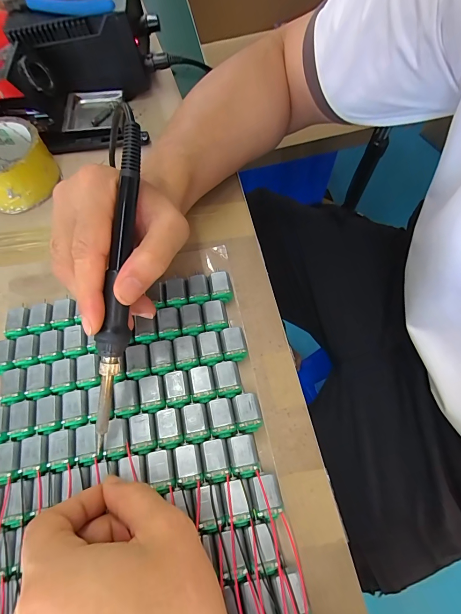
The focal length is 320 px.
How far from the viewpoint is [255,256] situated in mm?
307

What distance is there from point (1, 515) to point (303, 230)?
0.468m

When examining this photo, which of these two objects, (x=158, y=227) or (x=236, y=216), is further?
(x=236, y=216)

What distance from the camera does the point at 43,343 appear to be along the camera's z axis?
0.812 feet

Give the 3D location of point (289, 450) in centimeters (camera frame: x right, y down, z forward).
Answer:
(4.2, 10.6, 23.3)

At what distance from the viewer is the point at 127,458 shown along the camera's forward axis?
214 millimetres

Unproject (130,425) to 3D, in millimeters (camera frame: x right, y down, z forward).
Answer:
(-73, 87, 223)

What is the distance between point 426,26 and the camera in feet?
0.738

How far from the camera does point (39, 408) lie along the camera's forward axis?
0.745 ft

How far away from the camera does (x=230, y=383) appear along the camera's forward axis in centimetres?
23.8

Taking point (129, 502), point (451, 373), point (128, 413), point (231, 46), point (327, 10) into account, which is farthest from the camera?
point (231, 46)

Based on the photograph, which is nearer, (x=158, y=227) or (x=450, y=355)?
(x=158, y=227)

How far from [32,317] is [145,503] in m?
0.182

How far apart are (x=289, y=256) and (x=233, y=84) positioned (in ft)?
0.813

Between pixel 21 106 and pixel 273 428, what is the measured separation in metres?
0.475

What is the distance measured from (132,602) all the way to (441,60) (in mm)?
365

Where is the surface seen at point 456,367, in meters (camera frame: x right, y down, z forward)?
(0.218, 0.060, 0.317)

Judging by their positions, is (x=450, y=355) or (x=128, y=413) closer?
(x=128, y=413)

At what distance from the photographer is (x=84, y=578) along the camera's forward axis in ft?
0.389

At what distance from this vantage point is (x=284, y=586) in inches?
7.33

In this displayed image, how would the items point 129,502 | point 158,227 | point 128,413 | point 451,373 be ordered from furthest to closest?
point 451,373
point 128,413
point 158,227
point 129,502

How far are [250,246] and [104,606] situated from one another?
0.886 ft

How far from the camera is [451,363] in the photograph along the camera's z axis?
31.8cm
